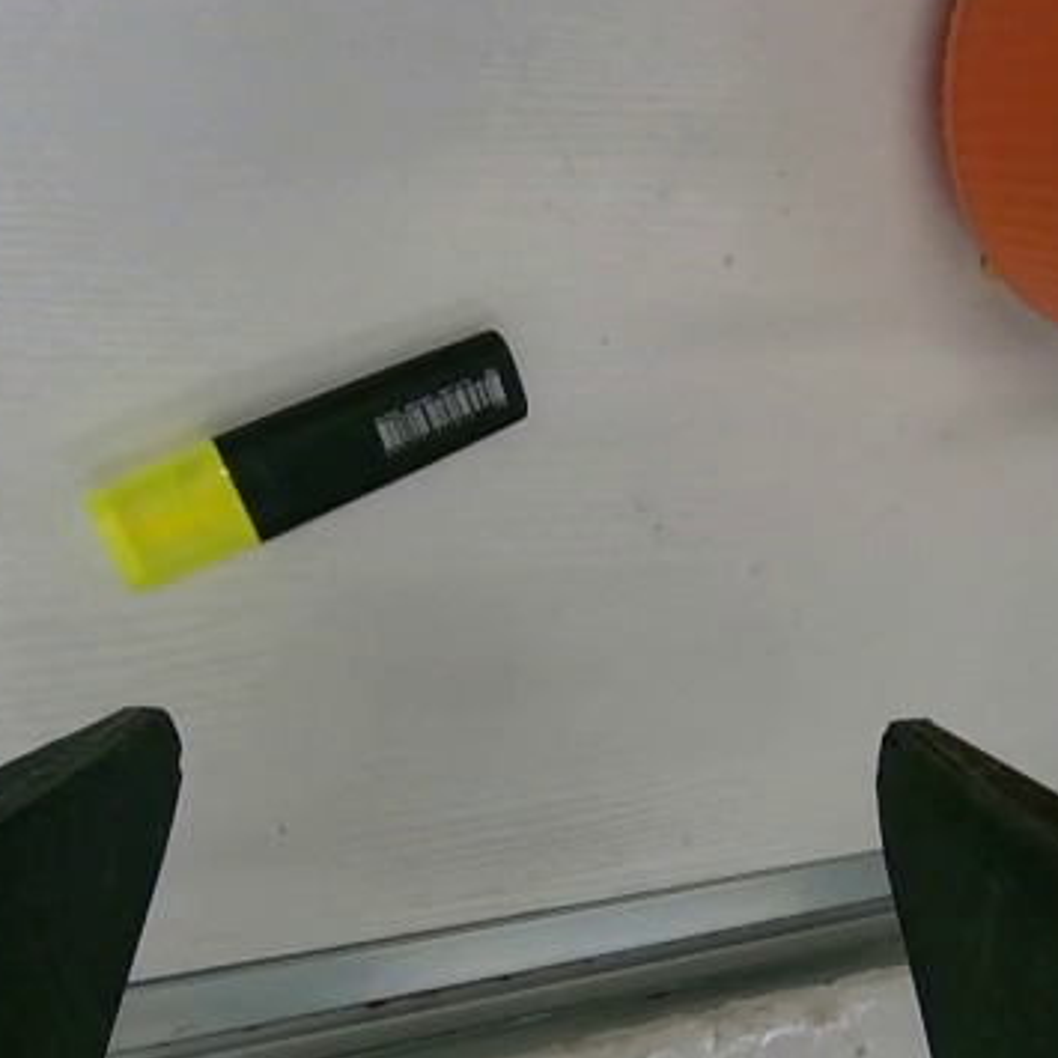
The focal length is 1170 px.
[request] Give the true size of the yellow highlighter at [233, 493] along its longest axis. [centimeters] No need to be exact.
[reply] Probably 10 cm.
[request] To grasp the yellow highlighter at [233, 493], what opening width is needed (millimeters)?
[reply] My estimate is 25 mm.
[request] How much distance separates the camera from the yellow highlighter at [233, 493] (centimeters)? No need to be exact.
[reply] It's roughly 26 cm from the lens.
